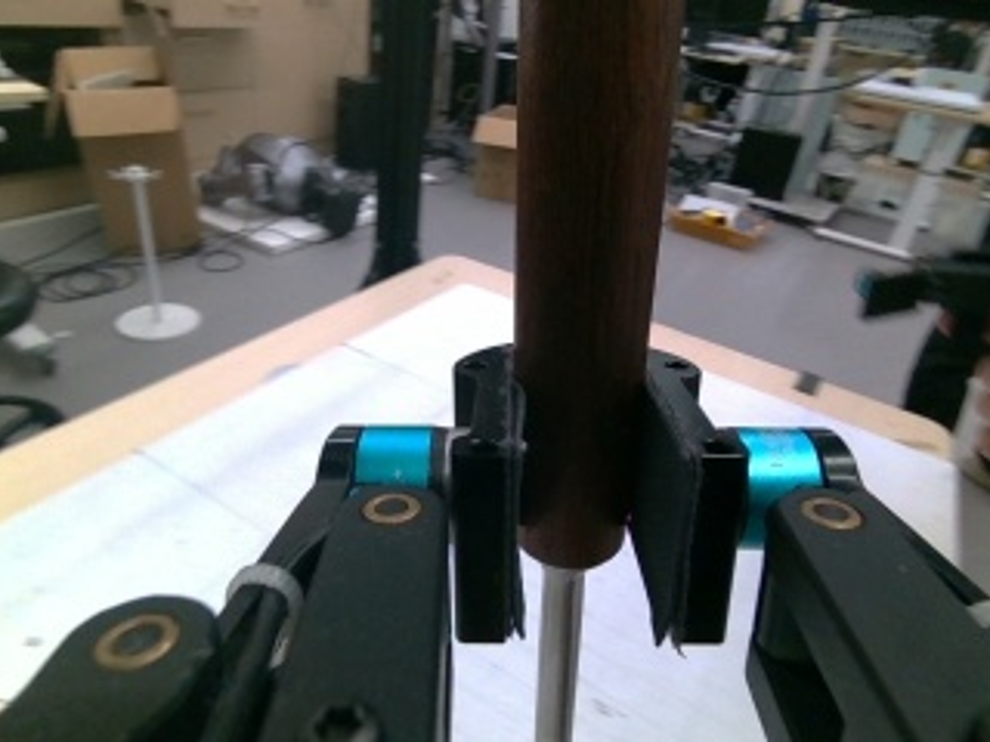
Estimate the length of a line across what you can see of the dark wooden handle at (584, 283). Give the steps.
True span ≈ 1.7 cm
Opposite edges: (518, 282), (651, 285)
Span in pixels = sqrt((651 - 518)^2 + (285 - 282)^2) = 133 px
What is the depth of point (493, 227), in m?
2.90
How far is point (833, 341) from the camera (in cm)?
232.6
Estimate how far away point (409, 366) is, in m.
0.59
